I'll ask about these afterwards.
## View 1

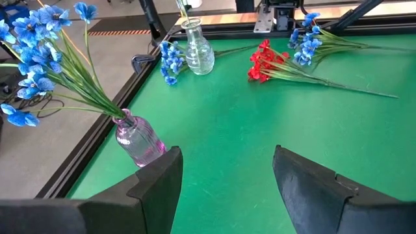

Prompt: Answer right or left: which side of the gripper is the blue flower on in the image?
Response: Left

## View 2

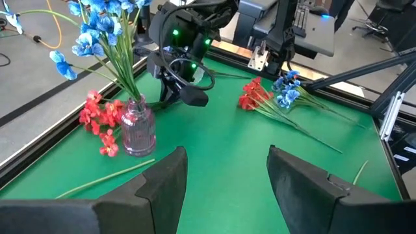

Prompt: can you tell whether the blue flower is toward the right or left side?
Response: Left

